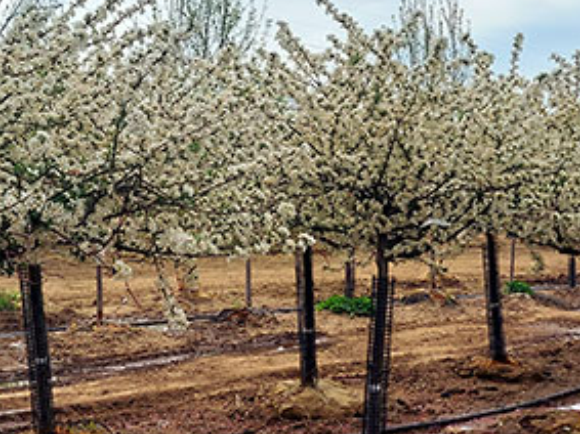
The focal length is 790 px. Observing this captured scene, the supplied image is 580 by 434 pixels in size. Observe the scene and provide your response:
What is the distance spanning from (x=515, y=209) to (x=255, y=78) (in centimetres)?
322

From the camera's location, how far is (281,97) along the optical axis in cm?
876

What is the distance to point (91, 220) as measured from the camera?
5.07 metres

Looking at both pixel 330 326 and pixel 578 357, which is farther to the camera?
pixel 330 326

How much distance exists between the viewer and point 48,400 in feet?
31.3

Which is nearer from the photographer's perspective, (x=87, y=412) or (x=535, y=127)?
(x=535, y=127)

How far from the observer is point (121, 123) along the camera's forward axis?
5.34 meters

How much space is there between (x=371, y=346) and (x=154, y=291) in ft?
55.5

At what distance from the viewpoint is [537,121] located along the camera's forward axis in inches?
348

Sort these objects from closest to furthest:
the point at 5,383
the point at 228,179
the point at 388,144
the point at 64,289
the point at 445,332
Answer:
the point at 228,179 → the point at 388,144 → the point at 5,383 → the point at 445,332 → the point at 64,289

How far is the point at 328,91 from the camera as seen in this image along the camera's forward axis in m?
8.01

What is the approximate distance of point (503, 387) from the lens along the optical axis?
42.7 feet

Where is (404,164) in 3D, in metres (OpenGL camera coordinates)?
(1.16, 0.52, -7.89)

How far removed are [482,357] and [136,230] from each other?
414 inches

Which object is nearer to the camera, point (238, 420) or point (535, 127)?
point (535, 127)

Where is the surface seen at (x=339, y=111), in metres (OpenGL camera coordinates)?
(0.50, 1.04, -7.87)

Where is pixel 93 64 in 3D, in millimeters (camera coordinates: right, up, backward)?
(-1489, 1154, -6112)

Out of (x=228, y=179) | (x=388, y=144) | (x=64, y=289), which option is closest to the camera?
(x=228, y=179)

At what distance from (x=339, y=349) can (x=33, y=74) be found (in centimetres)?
1246

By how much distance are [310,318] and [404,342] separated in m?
6.46

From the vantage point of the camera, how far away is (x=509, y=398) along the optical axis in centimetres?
1242

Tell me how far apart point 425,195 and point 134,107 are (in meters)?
3.56

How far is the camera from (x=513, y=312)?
71.9ft
